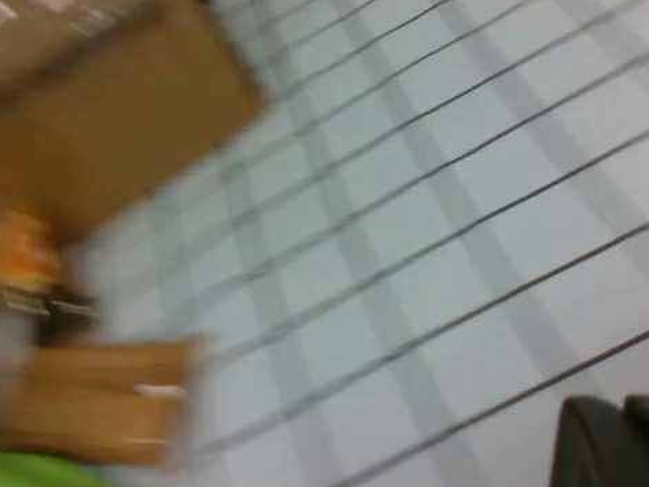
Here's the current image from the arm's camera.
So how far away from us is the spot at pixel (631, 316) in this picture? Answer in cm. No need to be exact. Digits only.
29

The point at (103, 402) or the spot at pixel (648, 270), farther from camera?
point at (103, 402)

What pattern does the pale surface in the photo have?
It has a grid-like pattern of thin dark lines crossed by wider grey stripes.

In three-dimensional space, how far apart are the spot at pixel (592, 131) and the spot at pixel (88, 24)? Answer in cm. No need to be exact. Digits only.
23

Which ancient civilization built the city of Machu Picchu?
The Inca civilization built Machu Picchu.

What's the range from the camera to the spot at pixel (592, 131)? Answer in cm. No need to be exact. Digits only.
35

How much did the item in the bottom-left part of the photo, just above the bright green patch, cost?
The photo can't tell us what it cost.

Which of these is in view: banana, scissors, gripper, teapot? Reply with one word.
Gripper

